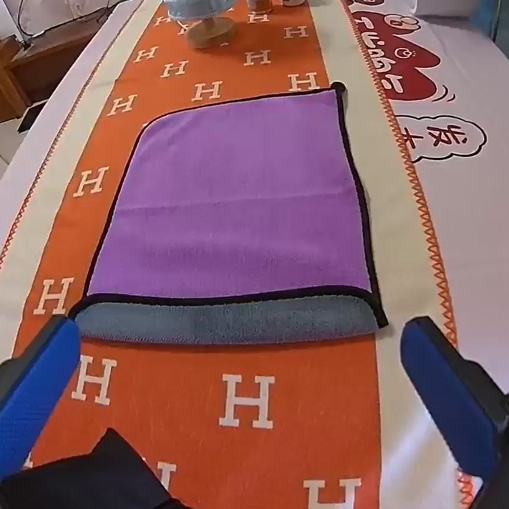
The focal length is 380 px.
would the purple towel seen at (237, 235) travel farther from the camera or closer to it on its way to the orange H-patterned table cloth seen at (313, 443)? closer
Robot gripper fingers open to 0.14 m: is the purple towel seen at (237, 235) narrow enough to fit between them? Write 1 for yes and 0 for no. 0
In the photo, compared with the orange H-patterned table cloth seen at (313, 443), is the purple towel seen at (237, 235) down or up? up
